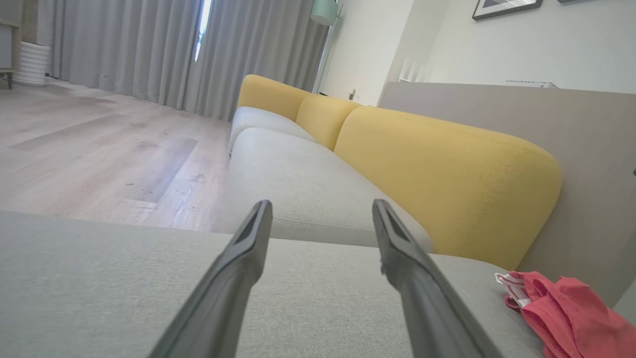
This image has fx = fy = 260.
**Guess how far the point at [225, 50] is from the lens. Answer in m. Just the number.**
3.18

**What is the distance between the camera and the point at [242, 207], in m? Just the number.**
0.60

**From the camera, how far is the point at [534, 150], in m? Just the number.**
0.69

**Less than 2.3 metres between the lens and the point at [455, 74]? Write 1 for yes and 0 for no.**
1

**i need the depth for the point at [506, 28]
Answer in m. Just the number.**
1.35

